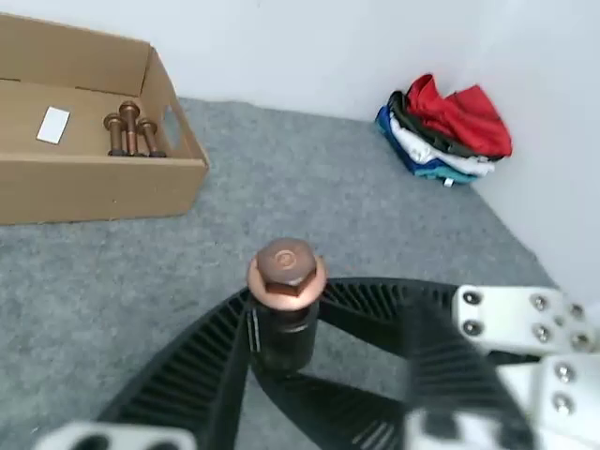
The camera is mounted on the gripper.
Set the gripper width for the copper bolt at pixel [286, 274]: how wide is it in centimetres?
2.0 centimeters

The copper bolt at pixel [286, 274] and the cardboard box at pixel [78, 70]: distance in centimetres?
41.8 centimeters

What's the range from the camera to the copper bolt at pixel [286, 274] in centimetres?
11.4 centimeters

